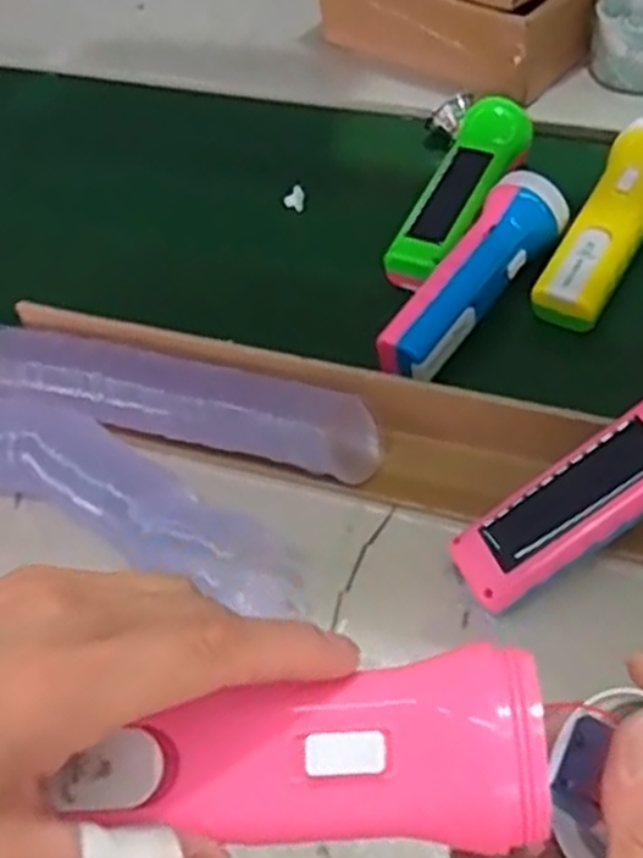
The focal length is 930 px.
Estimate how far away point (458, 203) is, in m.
0.62
